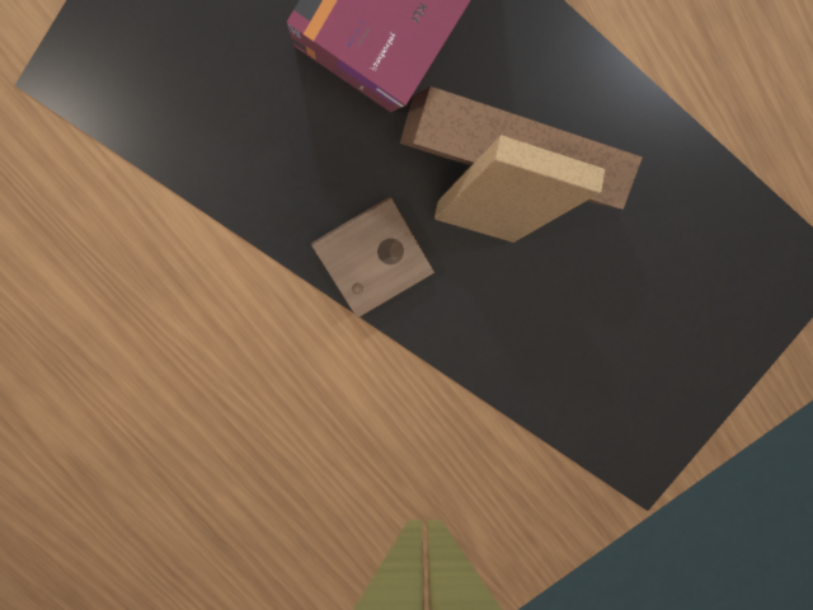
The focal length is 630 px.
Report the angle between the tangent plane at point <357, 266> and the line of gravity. 90°
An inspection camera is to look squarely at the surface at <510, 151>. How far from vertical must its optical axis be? 22°
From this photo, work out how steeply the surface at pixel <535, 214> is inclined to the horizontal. 68°
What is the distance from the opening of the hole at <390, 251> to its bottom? 1.2 cm
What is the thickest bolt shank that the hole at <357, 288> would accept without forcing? 0.8 cm
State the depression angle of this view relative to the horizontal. 74°
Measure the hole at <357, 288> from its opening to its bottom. 0.3 cm
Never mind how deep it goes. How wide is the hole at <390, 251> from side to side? 1.9 cm
